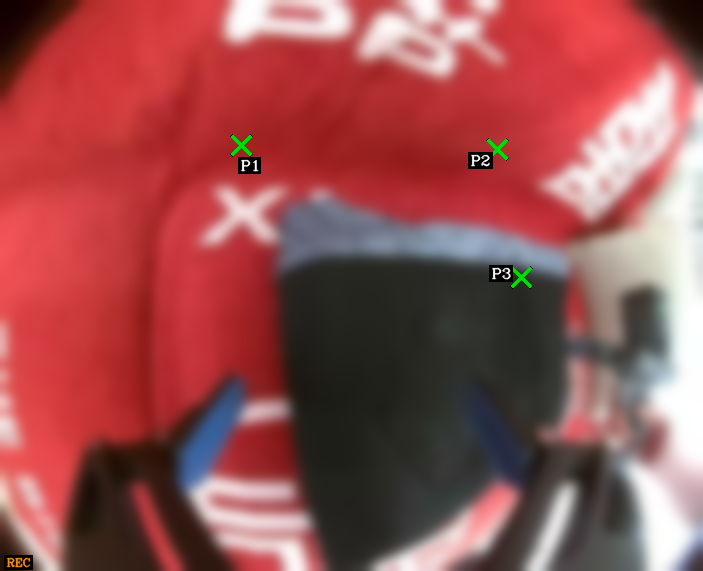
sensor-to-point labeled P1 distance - 16.4 cm
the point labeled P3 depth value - 18.3 cm
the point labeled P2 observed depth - 19.5 cm
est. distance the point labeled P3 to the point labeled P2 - 12.1 cm
